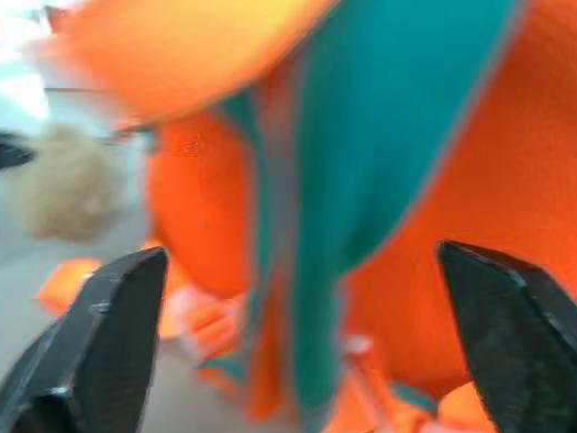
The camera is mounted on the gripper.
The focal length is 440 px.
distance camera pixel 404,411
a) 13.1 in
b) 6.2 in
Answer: b
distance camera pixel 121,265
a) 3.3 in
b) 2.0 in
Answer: a
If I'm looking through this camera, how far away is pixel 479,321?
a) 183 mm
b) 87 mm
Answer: b
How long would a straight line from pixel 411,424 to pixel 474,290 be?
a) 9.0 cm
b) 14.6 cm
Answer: a
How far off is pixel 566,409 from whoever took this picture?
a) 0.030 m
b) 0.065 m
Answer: b
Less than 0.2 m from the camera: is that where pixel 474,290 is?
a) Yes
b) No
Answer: a
